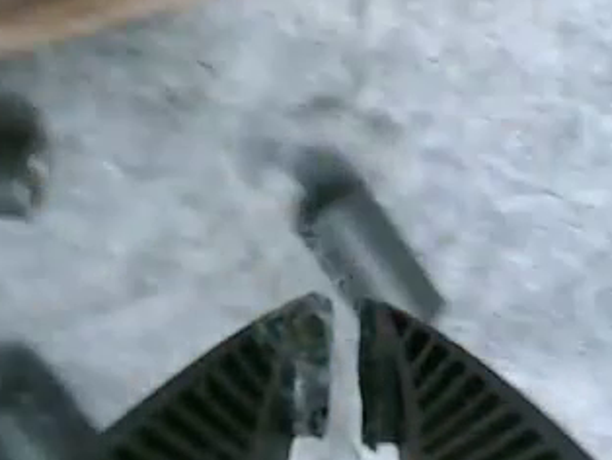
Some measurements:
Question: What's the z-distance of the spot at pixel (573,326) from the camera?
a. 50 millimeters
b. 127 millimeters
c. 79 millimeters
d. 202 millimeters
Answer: d.

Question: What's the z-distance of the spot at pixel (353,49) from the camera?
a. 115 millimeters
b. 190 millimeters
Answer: b.

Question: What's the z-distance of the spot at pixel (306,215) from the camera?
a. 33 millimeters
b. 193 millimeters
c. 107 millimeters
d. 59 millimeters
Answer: b.

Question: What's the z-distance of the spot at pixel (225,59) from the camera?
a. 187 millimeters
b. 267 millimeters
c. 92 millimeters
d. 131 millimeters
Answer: a.

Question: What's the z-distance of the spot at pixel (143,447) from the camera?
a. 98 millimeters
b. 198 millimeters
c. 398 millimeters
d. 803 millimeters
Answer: a.

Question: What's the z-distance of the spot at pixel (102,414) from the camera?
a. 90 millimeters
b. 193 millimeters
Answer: b.

